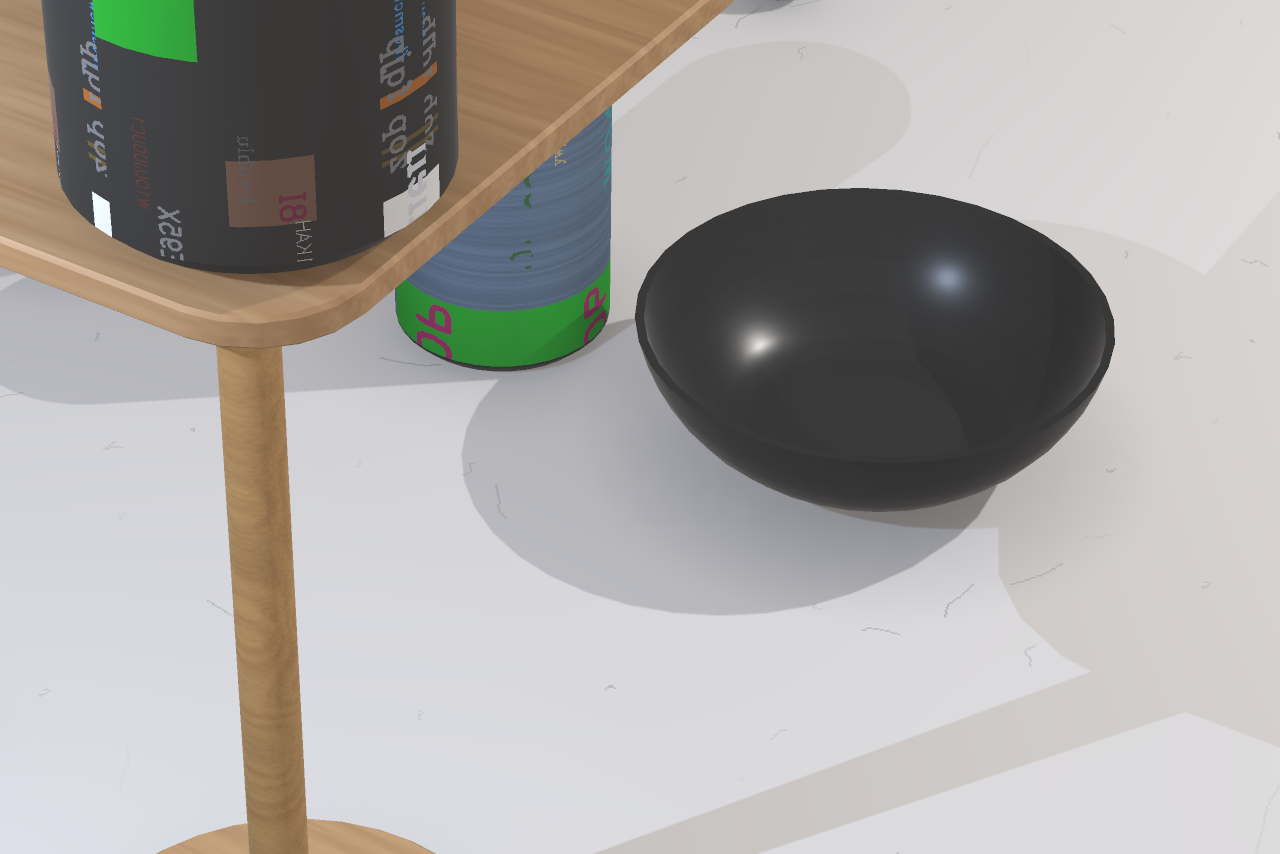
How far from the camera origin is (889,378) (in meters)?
1.268

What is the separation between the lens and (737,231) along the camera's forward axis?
1268 millimetres

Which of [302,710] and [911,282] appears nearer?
[302,710]

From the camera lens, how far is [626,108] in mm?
1412

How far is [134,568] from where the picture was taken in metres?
1.187

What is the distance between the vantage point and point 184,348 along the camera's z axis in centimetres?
128.4

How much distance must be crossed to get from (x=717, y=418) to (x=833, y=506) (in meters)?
0.051

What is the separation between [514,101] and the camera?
0.824 meters

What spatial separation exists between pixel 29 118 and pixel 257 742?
22.1 centimetres

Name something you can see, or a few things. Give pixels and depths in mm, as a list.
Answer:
- bowl (873, 344): 1278 mm

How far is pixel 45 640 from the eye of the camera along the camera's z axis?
115.8cm

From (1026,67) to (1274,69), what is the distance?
95 millimetres

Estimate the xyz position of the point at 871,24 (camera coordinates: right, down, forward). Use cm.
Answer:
(9.0, -15.7, 146.5)

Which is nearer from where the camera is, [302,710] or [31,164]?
[31,164]

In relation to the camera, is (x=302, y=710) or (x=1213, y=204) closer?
(x=302, y=710)

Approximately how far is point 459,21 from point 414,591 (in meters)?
0.359

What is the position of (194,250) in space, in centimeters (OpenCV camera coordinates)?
(-9.0, -3.6, 75.9)

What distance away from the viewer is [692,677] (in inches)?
45.20
